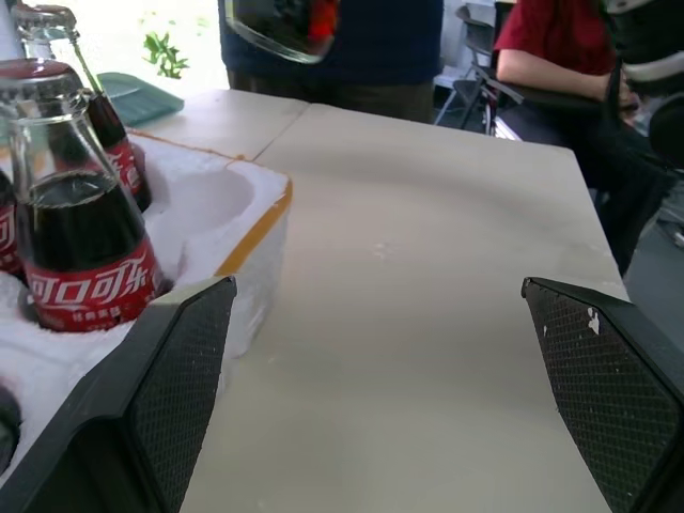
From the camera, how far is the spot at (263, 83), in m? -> 0.780
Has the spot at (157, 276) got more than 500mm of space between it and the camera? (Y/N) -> N.
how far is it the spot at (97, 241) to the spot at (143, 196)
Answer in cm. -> 11.2
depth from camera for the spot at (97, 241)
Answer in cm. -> 17.0
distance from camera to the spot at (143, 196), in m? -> 0.272
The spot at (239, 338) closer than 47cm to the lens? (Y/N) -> Y.
